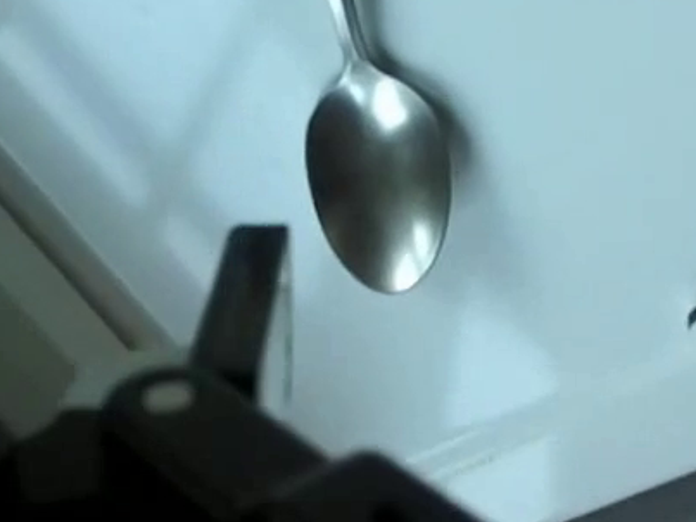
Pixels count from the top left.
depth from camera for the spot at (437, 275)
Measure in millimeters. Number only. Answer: 333
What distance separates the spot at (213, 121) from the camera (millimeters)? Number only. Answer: 316
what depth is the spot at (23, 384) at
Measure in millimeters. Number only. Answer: 337
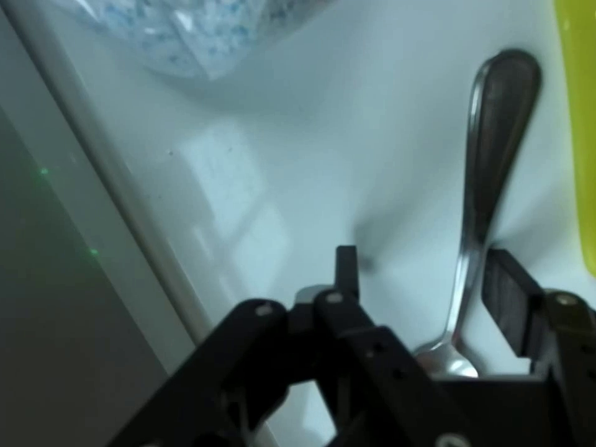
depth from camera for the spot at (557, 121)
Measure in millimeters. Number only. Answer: 137
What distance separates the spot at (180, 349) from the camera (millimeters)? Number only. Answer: 203
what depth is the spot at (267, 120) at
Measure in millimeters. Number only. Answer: 157
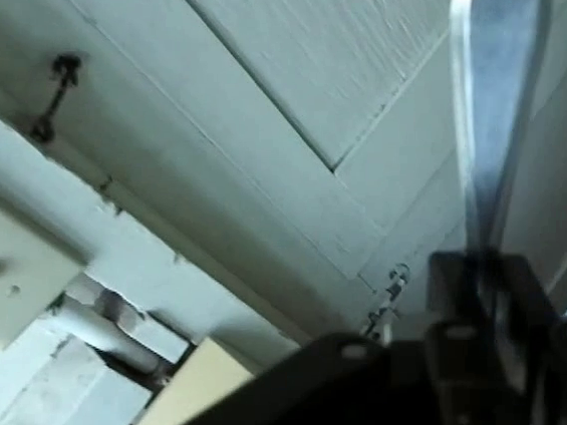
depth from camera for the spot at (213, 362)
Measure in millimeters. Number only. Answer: 499
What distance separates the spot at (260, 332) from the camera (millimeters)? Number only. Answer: 544
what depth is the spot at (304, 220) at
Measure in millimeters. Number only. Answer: 611
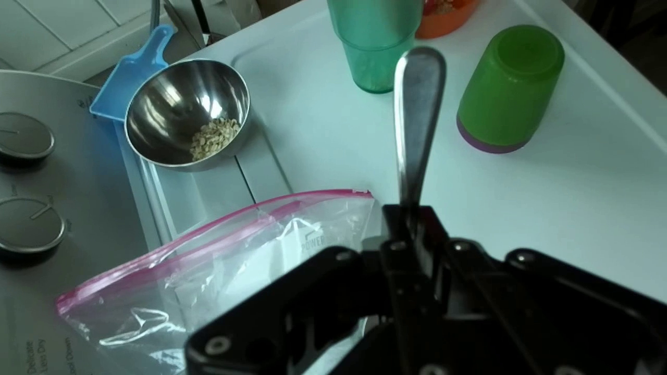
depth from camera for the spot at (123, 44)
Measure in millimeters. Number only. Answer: 596
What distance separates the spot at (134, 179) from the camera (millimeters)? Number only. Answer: 407
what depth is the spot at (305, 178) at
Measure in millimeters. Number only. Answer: 395
